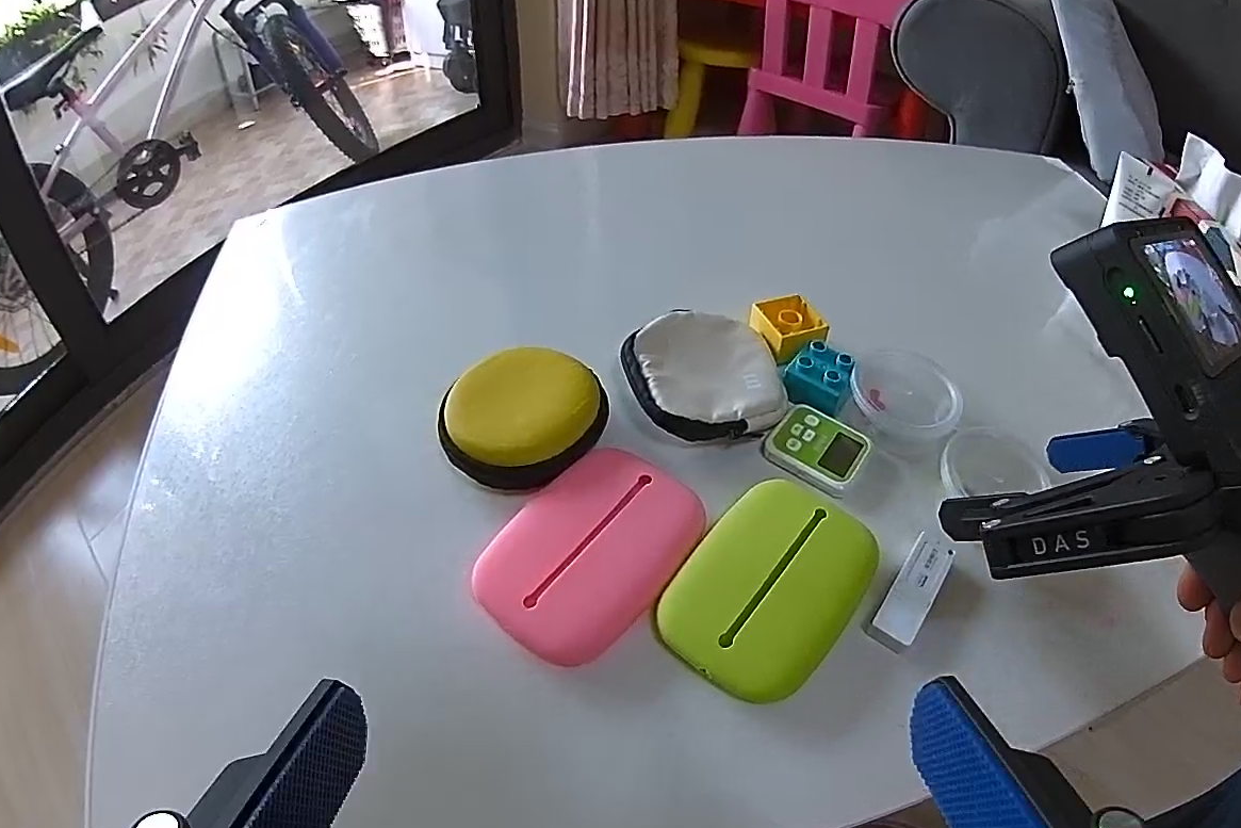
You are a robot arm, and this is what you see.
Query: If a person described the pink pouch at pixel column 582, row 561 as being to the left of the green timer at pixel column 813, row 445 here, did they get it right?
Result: Yes.
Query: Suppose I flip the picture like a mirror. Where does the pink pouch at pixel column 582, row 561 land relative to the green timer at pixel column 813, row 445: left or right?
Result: Right.
